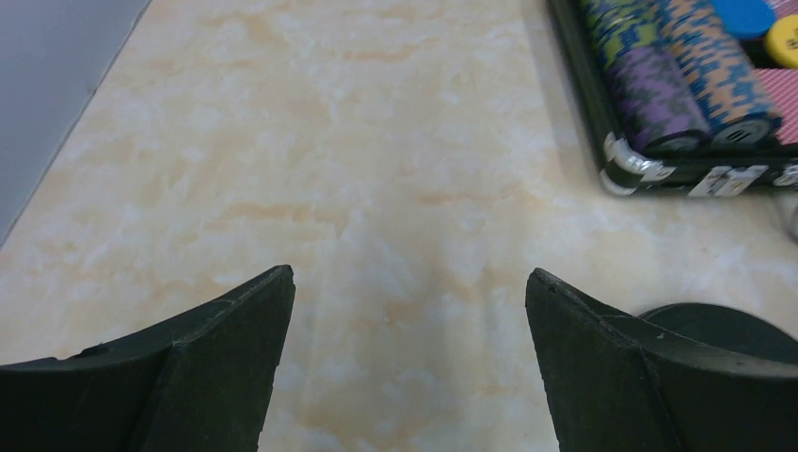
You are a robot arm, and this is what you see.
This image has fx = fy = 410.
The side-to-side move that centers the gripper on the case at pixel (724, 171) is 16.6 cm right.
In camera coordinates, the case at pixel (724, 171) has a depth of 20.9 cm.
